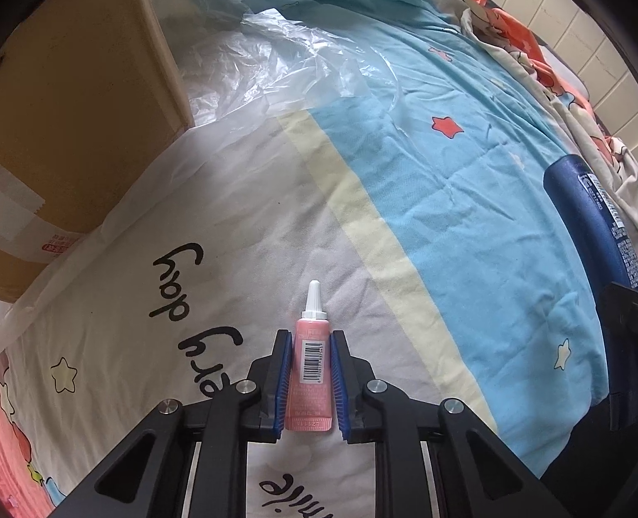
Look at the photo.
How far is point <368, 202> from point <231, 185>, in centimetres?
8.6 centimeters
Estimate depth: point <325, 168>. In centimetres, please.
15.8 centimeters
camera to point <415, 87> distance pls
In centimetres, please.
19.9 centimeters
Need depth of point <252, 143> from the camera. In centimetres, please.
16.0 centimeters
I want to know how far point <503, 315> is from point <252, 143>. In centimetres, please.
20.8 centimeters
